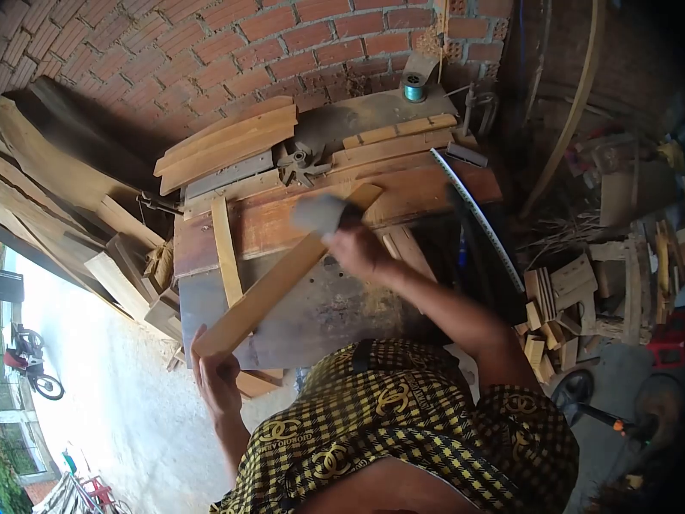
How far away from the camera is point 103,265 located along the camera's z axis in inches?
36.74

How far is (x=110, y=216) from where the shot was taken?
0.853 meters

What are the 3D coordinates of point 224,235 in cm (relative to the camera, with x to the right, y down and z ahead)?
(-29.7, -5.6, 61.7)

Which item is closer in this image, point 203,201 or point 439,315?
point 439,315

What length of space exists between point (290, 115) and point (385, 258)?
481mm

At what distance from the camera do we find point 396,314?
0.543 m

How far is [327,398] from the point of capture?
0.263 meters

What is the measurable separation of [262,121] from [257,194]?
0.215 m

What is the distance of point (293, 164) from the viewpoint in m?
0.624

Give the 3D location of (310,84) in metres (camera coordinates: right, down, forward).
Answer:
(-0.113, -0.701, 0.899)

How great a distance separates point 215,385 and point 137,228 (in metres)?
1.070

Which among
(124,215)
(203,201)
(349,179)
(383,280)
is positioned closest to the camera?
(383,280)

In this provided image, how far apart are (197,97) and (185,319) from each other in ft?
2.774

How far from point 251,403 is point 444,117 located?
1635 millimetres

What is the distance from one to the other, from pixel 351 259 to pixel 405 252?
153mm

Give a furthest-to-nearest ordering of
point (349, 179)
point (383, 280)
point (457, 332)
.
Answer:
point (349, 179) → point (383, 280) → point (457, 332)

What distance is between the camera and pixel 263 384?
1.289 meters

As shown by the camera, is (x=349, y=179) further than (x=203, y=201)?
No

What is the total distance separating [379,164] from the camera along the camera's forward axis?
1.979 ft

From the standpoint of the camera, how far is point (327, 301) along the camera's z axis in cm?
57.9

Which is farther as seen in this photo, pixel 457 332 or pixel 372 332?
pixel 372 332

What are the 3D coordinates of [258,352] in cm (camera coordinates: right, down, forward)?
(-19.8, 23.0, 58.3)

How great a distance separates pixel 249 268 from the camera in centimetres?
64.4
